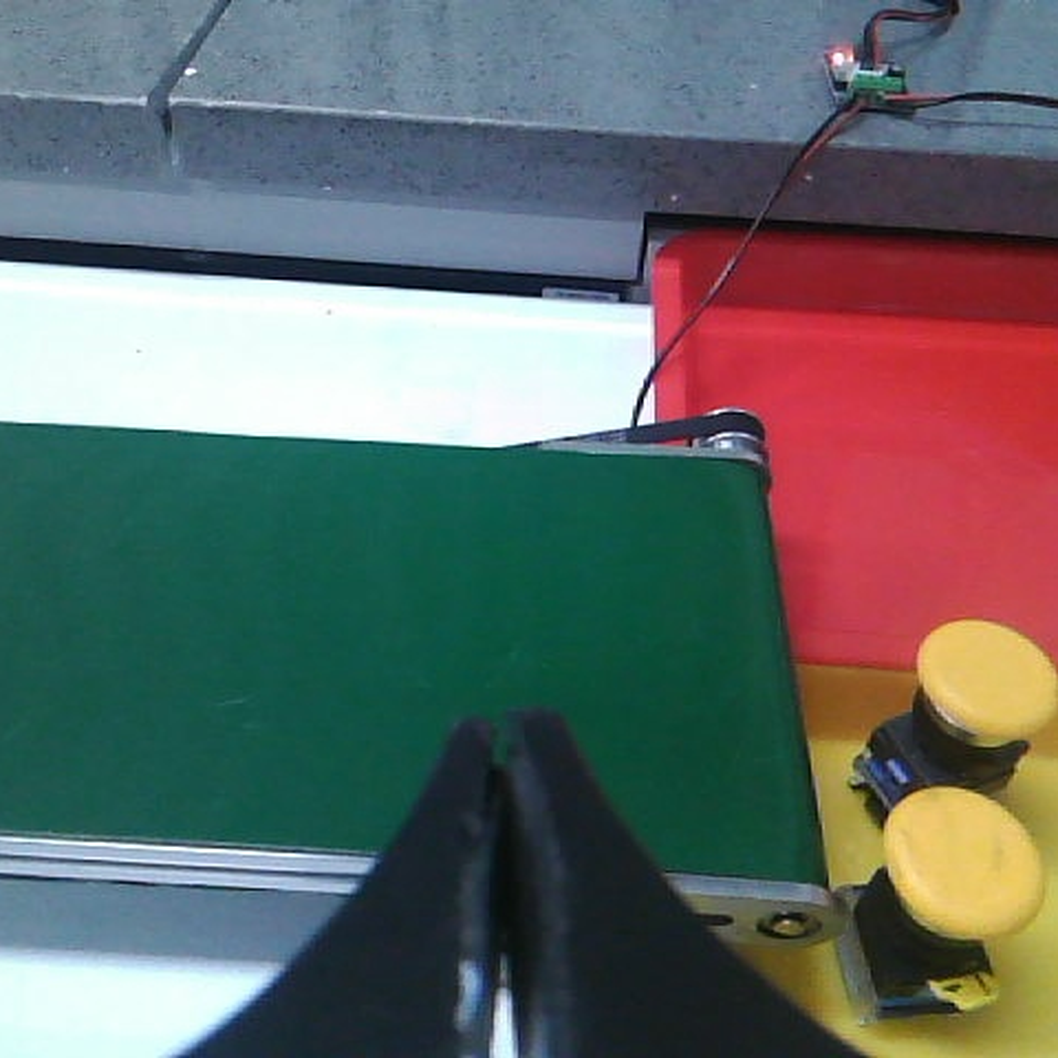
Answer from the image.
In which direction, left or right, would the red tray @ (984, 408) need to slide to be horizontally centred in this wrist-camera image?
left
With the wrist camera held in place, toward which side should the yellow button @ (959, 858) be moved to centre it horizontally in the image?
left
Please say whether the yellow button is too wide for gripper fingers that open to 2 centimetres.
yes
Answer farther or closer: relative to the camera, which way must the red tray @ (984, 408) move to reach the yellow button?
closer
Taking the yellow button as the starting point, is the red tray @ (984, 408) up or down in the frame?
up
